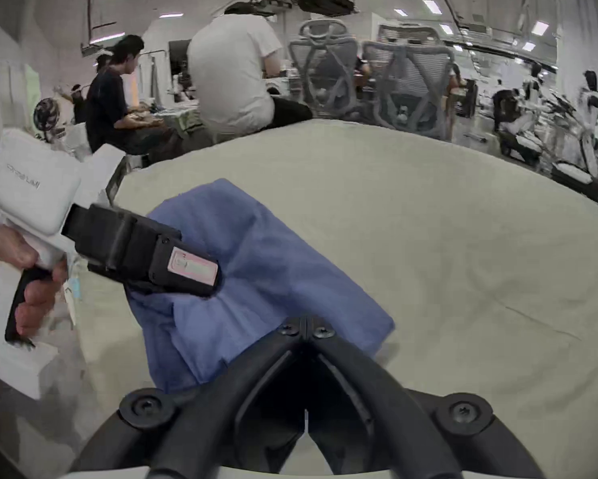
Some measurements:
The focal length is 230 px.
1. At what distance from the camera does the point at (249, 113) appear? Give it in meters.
The depth is 0.961 meters.
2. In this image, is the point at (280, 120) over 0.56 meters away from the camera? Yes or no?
yes
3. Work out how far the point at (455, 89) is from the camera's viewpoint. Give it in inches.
Roughly 40.3 inches from the viewpoint.
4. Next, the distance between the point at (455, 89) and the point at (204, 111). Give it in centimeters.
Best guess: 154.2 centimeters.
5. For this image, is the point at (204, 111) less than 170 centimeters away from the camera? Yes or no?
yes
